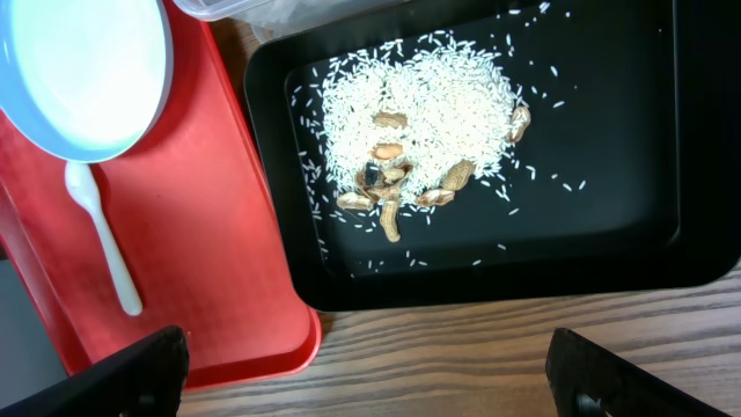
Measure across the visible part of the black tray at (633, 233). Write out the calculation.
Real size ≈ 27.5 cm
Edge pixels: (264, 163), (729, 131)
Apparent size = √((729 - 264)² + (163 - 131)²) = 466 px
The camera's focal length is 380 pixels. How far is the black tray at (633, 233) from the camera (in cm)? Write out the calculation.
Distance from the camera = focal length × real size / apparent size = 380 × 27.5 / 466 = 22.4 cm
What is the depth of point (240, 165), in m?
0.303
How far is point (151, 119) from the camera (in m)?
0.293
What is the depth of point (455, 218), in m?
0.271
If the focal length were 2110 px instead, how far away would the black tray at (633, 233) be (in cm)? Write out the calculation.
Distance from the camera = focal length × real size / apparent size = 2110 × 27.5 / 466 = 124.5 cm
